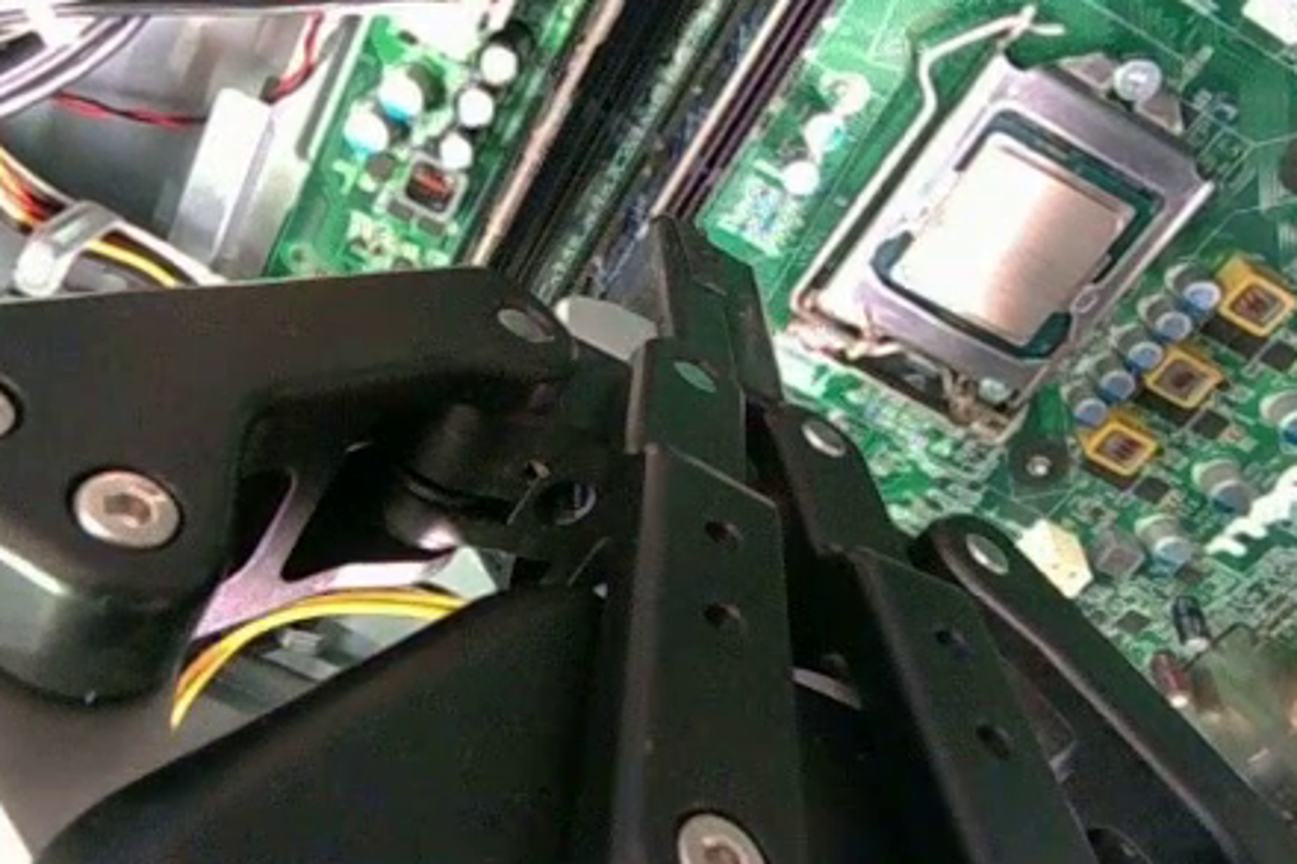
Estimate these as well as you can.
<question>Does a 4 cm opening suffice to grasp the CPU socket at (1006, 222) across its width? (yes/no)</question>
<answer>no</answer>
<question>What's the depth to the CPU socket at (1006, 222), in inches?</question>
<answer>8.1</answer>
